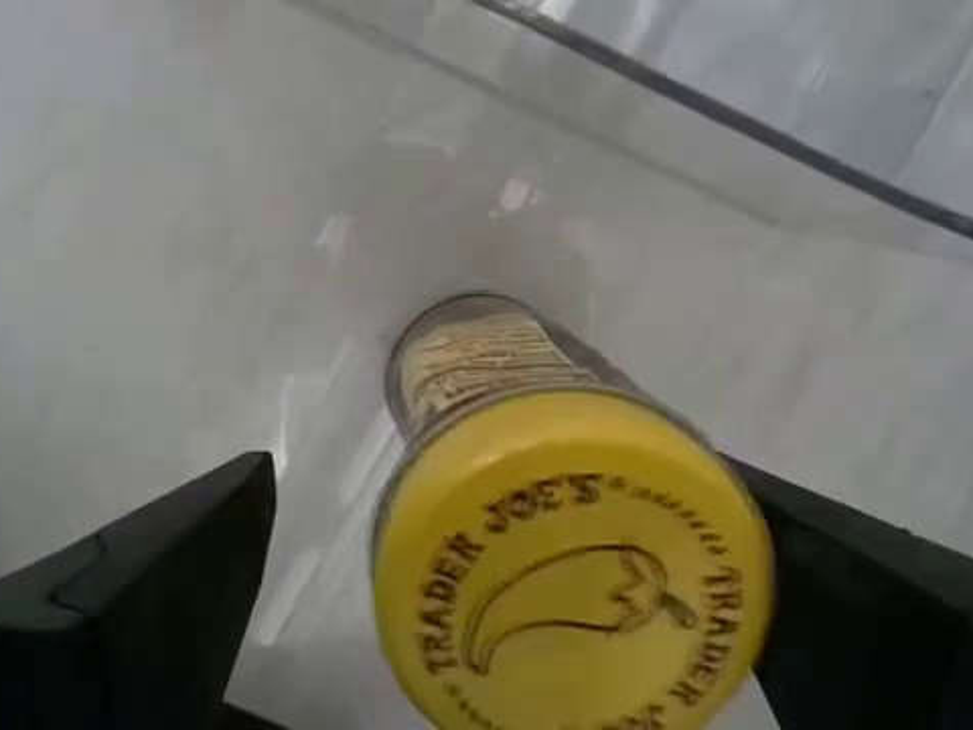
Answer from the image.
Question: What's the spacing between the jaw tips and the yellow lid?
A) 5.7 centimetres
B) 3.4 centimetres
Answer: B

